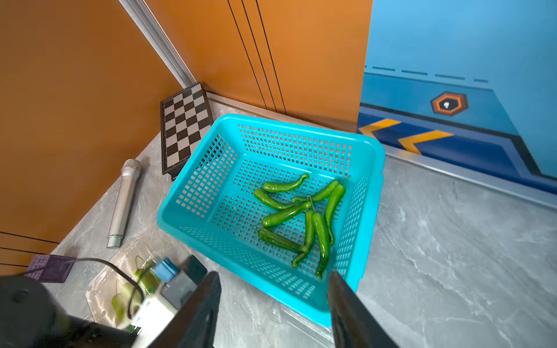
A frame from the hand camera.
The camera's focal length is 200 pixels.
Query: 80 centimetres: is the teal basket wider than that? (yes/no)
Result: No
